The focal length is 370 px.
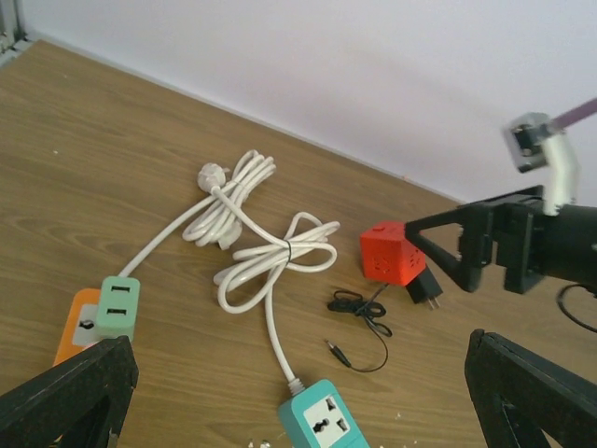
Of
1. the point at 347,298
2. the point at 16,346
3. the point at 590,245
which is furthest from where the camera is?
the point at 347,298

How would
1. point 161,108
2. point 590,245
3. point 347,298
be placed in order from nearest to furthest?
point 590,245, point 347,298, point 161,108

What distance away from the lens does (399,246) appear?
421mm

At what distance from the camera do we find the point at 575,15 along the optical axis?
18.13 inches

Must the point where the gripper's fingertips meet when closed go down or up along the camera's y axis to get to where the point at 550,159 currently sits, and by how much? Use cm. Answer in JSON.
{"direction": "up", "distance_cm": 8.4}

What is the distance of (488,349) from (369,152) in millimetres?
589

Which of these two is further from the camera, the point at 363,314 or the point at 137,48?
the point at 137,48

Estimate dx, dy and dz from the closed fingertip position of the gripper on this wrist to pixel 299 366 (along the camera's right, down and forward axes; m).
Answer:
(0.002, 0.105, 0.272)

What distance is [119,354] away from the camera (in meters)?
0.089

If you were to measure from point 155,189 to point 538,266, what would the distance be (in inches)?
15.17

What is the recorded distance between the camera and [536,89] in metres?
0.539

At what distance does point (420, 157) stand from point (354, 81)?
0.623 ft

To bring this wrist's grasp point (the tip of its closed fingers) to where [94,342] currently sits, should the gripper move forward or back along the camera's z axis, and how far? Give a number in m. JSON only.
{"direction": "forward", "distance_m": 0.169}

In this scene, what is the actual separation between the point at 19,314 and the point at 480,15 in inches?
23.68

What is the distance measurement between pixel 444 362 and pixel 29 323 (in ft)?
1.426

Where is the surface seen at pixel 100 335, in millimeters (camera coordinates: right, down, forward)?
(-138, 75, 255)

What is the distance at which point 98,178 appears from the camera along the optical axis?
0.403 metres

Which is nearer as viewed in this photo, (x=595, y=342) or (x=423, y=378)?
(x=423, y=378)

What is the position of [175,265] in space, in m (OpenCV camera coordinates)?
(-0.126, 0.039, 0.378)

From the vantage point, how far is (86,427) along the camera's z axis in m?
0.080

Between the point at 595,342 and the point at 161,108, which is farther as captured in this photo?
the point at 595,342

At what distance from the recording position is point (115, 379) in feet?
0.284

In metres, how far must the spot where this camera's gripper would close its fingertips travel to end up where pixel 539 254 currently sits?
0.248

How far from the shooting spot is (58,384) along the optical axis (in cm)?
6.7

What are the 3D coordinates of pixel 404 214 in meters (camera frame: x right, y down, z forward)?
(0.174, -0.022, 0.596)

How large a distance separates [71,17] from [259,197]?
362mm

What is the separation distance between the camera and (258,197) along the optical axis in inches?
19.11
